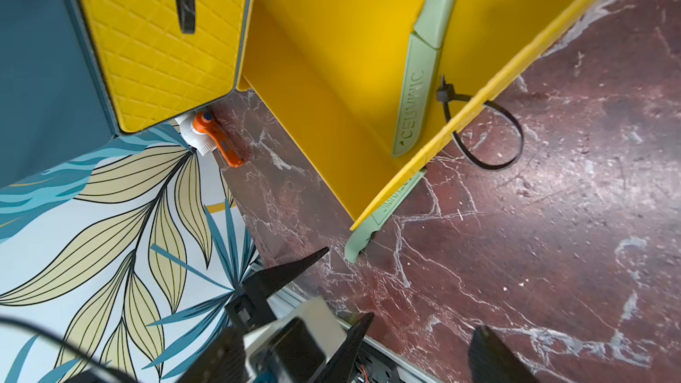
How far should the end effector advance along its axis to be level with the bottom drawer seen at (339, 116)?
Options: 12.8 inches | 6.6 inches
6.6 inches

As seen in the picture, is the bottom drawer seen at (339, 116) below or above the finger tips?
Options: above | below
above

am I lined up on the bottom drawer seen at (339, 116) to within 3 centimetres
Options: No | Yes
Yes

